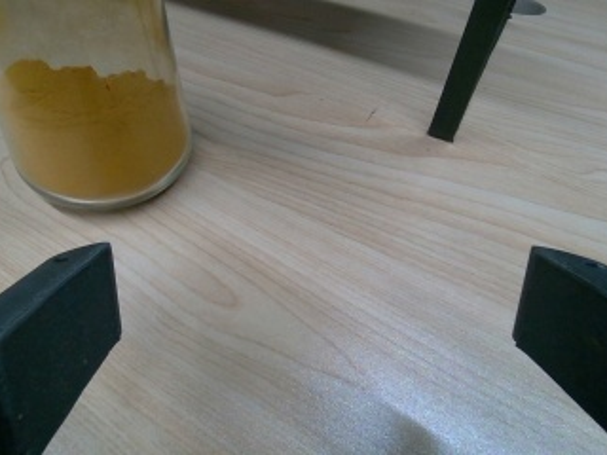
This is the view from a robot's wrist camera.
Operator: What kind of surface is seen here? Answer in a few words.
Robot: A light wood-grain surface
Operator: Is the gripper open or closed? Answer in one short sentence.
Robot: The gripper is open.
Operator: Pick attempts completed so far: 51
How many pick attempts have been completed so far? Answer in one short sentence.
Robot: 51 pick attempts have been completed so far.
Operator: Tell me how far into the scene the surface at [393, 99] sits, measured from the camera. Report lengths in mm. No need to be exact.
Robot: 191
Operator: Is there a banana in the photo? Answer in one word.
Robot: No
